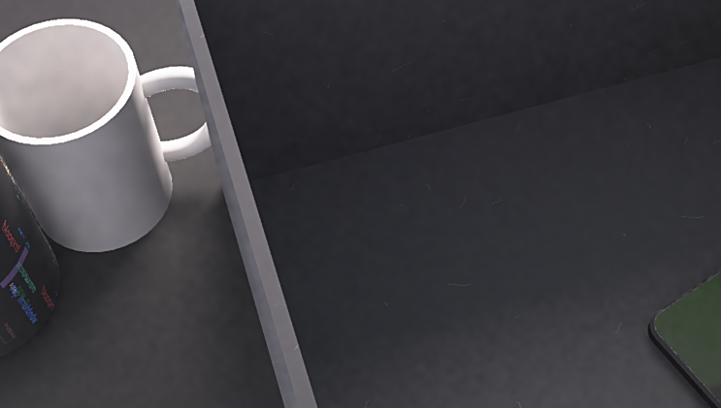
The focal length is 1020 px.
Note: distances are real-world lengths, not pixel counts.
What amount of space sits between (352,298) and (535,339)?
87 millimetres

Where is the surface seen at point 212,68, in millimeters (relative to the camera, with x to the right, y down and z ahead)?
(-50, -46, 344)

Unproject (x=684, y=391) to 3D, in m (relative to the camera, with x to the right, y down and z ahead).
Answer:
(0.145, 0.084, 0.454)

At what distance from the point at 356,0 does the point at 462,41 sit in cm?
6.7

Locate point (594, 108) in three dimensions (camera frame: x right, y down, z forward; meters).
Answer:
(0.124, -0.051, 0.541)

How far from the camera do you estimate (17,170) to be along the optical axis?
0.453 m

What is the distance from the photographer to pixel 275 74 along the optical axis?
45.8 centimetres

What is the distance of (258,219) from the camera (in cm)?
31.1

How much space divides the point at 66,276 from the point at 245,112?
0.121 meters

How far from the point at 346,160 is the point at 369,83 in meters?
0.056

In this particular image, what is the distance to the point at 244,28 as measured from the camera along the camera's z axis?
1.405 feet

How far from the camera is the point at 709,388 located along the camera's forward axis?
1.464 feet

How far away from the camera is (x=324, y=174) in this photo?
52.1 cm

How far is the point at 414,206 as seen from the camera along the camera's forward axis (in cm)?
51.0

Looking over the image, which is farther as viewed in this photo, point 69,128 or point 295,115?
point 69,128

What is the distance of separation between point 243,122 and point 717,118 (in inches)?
9.83

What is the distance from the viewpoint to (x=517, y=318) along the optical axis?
1.560 ft

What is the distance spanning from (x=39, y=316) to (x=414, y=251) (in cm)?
17.8

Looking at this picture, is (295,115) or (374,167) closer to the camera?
(295,115)

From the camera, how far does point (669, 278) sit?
485 mm
